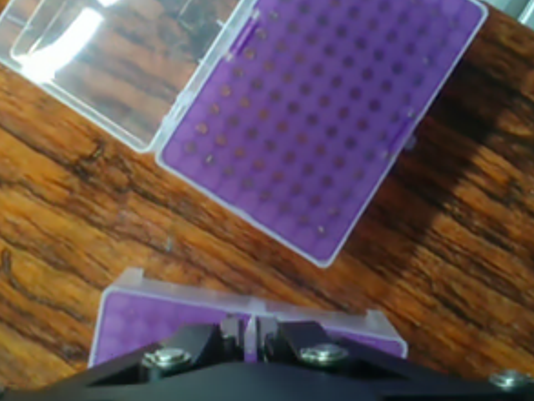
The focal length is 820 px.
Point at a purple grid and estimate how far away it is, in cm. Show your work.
Position in the image: (292, 132)
Opposite edges: (241, 35), (407, 139)
Size in pixels = sqrt((407 - 241)**2 + (139 - 35)**2) = 196 px
Actual size ~ 7.8 cm
Depth = focal length * actual size / size in pixels = 820 * 7.8 / 196 = 32.6 cm
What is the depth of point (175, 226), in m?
0.37
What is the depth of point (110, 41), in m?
0.37
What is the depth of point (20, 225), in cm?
37.0
